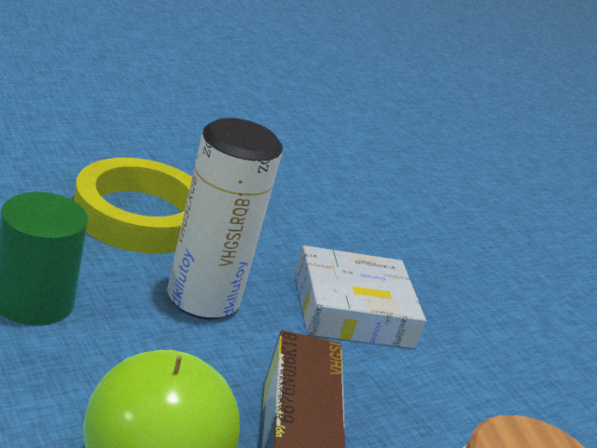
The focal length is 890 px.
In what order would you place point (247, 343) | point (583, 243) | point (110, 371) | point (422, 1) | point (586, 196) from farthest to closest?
point (422, 1)
point (586, 196)
point (583, 243)
point (247, 343)
point (110, 371)

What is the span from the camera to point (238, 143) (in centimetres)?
55.5

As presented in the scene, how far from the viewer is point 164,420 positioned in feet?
1.407

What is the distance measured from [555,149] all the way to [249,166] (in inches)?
24.91

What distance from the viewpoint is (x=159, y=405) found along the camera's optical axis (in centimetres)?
43.2

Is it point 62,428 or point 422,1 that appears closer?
point 62,428

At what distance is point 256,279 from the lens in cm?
67.4

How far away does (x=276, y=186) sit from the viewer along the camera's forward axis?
0.812 metres

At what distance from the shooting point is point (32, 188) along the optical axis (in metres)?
0.703

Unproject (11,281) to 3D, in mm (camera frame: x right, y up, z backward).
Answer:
(-178, -36, -549)

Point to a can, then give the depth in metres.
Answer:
[223, 217], 0.570 metres

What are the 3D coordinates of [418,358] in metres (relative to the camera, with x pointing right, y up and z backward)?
(0.087, -0.098, -0.640)

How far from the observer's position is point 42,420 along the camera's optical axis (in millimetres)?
499

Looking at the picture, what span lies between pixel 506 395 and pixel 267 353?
0.176 meters

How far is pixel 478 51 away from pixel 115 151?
74.6 cm

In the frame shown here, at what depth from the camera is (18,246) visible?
21.07 inches

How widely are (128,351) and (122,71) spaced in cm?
45.8

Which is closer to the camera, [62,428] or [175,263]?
[62,428]
